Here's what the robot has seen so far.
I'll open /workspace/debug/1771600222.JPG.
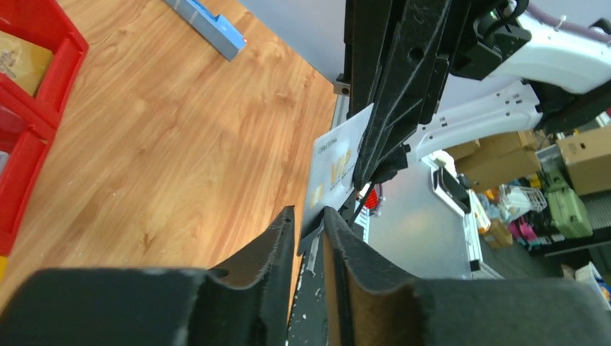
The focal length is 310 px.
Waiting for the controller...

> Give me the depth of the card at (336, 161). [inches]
The card at (336, 161) sits about 6.0 inches away.
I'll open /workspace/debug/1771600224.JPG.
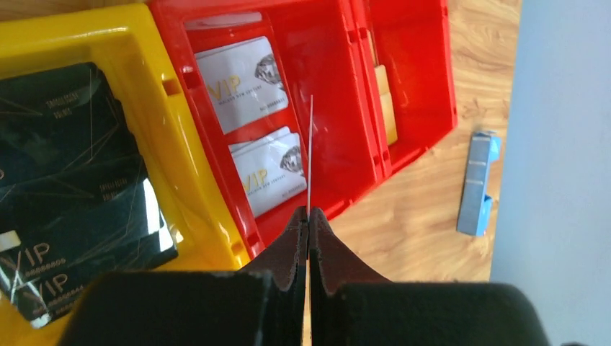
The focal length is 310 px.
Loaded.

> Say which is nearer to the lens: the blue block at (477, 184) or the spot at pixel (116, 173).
It looks like the spot at pixel (116, 173) is nearer.
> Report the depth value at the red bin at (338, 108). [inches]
9.2 inches from the camera.
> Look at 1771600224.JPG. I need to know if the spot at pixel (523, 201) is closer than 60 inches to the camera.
yes
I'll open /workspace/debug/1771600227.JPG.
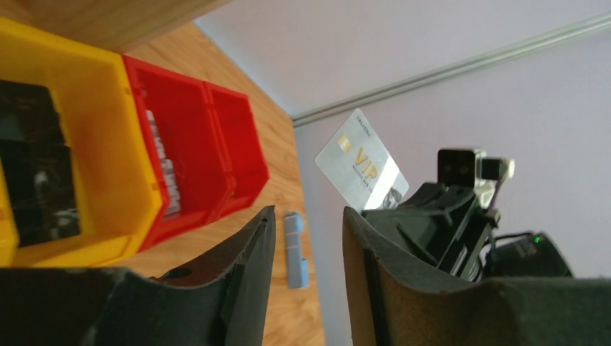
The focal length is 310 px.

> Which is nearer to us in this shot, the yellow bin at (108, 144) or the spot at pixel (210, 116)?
The yellow bin at (108, 144) is nearer the lens.
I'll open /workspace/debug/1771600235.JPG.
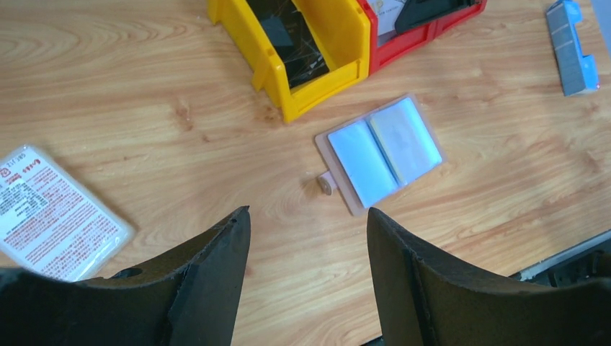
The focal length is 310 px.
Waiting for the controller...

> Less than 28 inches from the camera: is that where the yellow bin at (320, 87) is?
yes
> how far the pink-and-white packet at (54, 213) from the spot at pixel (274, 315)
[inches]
I get 8.5 inches.
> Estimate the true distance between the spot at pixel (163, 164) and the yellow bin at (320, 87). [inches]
approx 7.0 inches
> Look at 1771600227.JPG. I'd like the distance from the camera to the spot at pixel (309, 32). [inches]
Somewhere near 25.4 inches.
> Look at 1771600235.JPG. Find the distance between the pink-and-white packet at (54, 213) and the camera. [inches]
The depth is 9.8 inches.
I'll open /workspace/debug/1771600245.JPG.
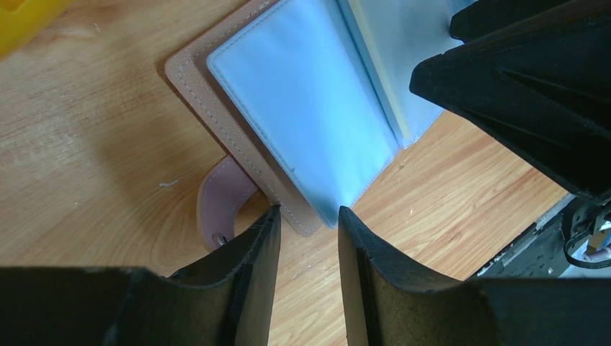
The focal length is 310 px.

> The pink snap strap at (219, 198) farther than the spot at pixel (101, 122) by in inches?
1.0 inches farther.
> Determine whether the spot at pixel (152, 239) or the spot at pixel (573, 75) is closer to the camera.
I'd say the spot at pixel (573, 75).
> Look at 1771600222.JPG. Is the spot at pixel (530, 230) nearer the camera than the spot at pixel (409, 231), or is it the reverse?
That's the spot at pixel (409, 231).
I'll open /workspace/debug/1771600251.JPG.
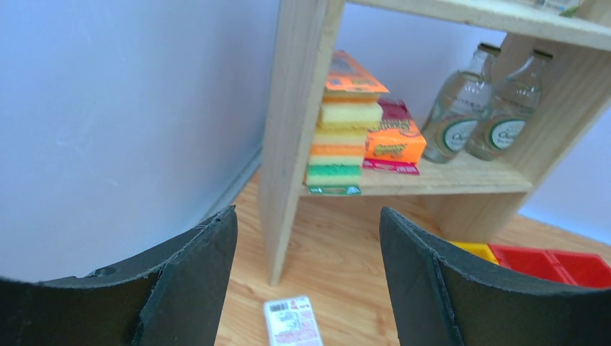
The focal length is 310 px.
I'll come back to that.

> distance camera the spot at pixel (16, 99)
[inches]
Roughly 9.3 inches from the viewpoint.
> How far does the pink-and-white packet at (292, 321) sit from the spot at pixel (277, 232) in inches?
Roughly 5.0 inches.
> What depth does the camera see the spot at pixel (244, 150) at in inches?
The spot at pixel (244, 150) sits about 28.4 inches away.
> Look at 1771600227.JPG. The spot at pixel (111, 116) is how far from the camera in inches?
I'd estimate 10.7 inches.
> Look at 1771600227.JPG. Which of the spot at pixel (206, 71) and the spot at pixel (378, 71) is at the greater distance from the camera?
The spot at pixel (378, 71) is the farther one.
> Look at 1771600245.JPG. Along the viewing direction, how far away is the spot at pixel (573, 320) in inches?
It's about 1.2 inches away.
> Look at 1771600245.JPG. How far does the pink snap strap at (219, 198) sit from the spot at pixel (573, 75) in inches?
Best guess: 5.2 inches.
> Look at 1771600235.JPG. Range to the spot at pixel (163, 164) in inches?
That's 12.1 inches.
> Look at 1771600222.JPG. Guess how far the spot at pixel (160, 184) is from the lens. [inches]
I'd say 14.7 inches.
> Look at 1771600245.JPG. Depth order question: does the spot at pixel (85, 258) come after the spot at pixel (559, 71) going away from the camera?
yes
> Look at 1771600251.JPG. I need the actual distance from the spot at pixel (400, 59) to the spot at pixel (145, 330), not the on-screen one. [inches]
Somewhere around 28.2 inches.
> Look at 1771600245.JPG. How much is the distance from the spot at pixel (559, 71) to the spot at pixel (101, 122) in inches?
Just about 5.9 inches.
